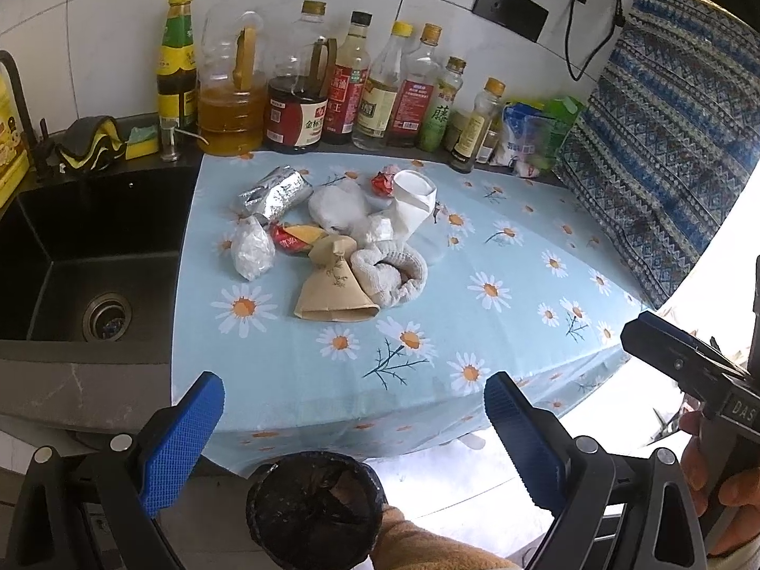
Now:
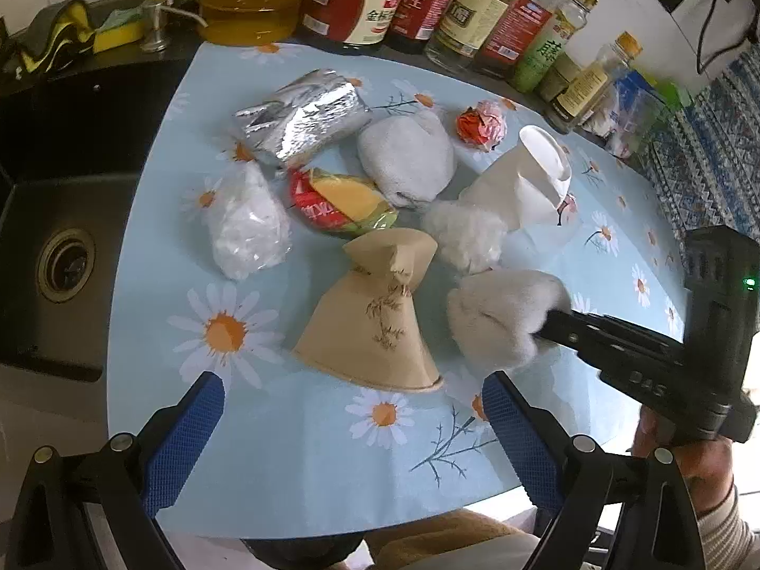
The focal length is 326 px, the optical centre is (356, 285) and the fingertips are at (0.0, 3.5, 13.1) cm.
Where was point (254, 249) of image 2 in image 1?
[257, 257]
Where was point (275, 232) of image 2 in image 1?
[268, 249]
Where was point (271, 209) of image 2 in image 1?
[265, 237]
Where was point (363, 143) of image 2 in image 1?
[310, 204]
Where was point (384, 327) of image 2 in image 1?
[336, 277]
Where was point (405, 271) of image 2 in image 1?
[340, 251]
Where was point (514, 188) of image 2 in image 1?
[396, 208]
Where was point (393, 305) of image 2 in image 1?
[338, 266]
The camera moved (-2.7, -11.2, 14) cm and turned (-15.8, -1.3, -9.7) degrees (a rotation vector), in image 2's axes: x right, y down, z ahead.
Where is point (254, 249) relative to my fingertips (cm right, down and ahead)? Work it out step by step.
Same point in image 1: (257, 257)
Lens distortion: small
With the camera's turn undone = (257, 257) rotated by (15.8, 1.3, 9.7) degrees = (273, 145)
Parallax in y = 145 - 249 = -104 px
Pixels from centre = 145 - 285 = -140 px
Depth = (focal length * move down - pixels from centre * move ahead) / parallax = (326 * (-11.2) - (-140) * 14) / (-104) = (-3651.2 - (-1960)) / (-104) = -1691.2 / (-104) = 16.3 cm
Right of the camera ~ -5.3 cm
Down from the camera ~ -1.9 cm
Offset = (right, down, depth) - fingertips = (-5.3, -1.9, 16.3) - (0.0, 3.5, 13.1) = (-5.3, -5.4, 3.2) cm
Is that point where the fingertips would close? no
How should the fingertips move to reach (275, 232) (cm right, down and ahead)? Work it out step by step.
Same point in image 1: (268, 249)
Lens distortion: small
With the camera's turn undone = (268, 249) rotated by (15.8, 1.3, 9.7) degrees = (285, 138)
Parallax in y = 138 - 232 = -94 px
Pixels from centre = 138 - 285 = -147 px
Depth = (focal length * move down - pixels from centre * move ahead) / parallax = (326 * (-11.2) - (-147) * 14) / (-94) = (-3651.2 - (-2058)) / (-94) = -1593.2 / (-94) = 16.9 cm
Right of the camera ~ -4.3 cm
Down from the camera ~ -2.9 cm
Offset = (right, down, depth) - fingertips = (-4.3, -2.9, 16.9) - (0.0, 3.5, 13.1) = (-4.3, -6.4, 3.8) cm
Is that point where the fingertips would close? no
